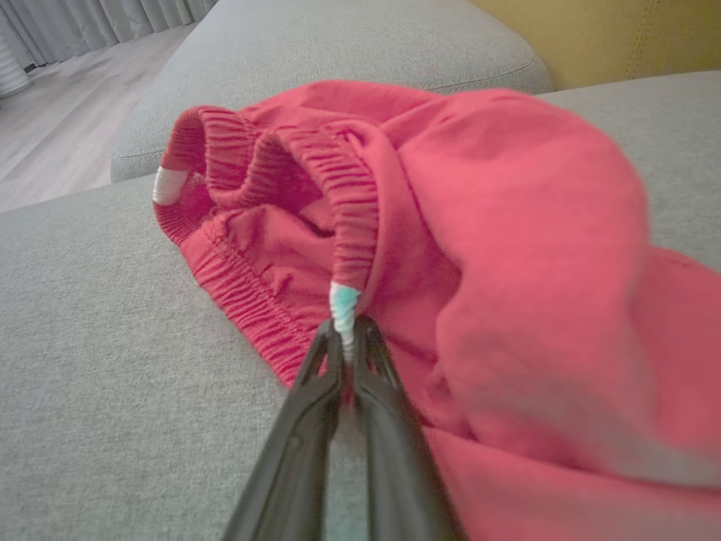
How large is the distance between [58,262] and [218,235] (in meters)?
0.14

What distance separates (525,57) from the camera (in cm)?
44.8

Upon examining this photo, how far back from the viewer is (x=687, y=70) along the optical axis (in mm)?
380

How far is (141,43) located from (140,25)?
0.34 metres

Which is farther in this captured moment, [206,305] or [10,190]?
[10,190]

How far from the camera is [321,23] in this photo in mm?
552

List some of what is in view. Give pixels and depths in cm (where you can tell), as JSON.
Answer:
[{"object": "waistband", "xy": [353, 225], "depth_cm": 9.6}, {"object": "cloth", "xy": [538, 264]}]

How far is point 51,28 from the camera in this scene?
2.84 m

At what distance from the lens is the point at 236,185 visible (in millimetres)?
137

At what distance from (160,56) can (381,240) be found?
2.88 meters

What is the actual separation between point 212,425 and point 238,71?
48.5 centimetres

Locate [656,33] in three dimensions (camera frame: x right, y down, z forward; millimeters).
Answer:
(284, -227, 371)

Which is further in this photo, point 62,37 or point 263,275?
point 62,37

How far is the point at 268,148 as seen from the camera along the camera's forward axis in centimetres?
11.8

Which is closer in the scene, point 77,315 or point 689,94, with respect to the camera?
point 77,315

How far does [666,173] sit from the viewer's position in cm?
18.1

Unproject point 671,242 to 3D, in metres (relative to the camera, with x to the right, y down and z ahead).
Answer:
(0.120, -0.011, 0.147)

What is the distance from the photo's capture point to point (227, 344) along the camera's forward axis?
13.6 centimetres
